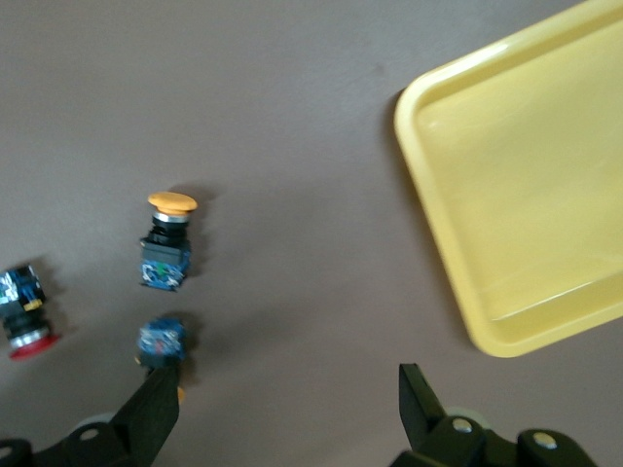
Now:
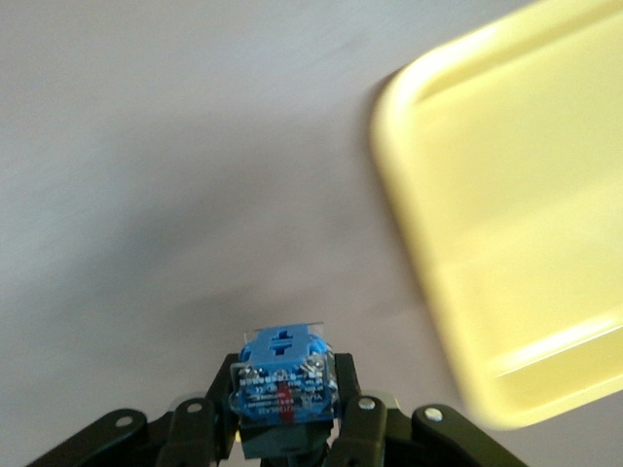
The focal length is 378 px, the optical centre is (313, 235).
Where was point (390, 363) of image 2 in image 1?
[407, 305]
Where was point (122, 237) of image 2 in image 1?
[218, 201]
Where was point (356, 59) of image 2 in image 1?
[378, 81]
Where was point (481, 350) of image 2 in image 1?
[478, 298]
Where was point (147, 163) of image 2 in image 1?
[239, 150]
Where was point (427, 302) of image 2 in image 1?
[434, 255]
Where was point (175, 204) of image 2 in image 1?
[255, 178]
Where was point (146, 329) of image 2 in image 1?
[228, 270]
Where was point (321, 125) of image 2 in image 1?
[355, 124]
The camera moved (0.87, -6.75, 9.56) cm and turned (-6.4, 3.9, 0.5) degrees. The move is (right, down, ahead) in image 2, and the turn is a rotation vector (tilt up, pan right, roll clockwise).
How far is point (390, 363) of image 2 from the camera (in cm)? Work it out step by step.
Match in image 1: (407, 305)
Lens distortion: small
Without the rotation = (407, 305) rotated by (6.4, -3.9, -0.5) degrees = (379, 261)
Shift in y = 261 - 363 = -102 px
Pixels from centre = 261 - 235 = 26 px
Depth = (focal length * move down - pixels from centre * move ahead) / shift = (378 * (-6.75) - 26 * 9.56) / (-102) = (-2551.5 - 248.56) / (-102) = -2800.06 / (-102) = 27.5 cm
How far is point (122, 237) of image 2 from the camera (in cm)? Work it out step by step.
Match in image 1: (218, 201)
Lens distortion: small
Without the rotation = (218, 201) rotated by (6.4, -3.9, -0.5) degrees = (188, 158)
Shift in y = 158 - 237 = -79 px
Pixels from centre = 158 - 235 = -77 px
Depth = (focal length * move down - pixels from centre * move ahead) / shift = (378 * (-6.75) - (-77) * 9.56) / (-79) = (-2551.5 - (-736.12)) / (-79) = -1815.38 / (-79) = 23.0 cm
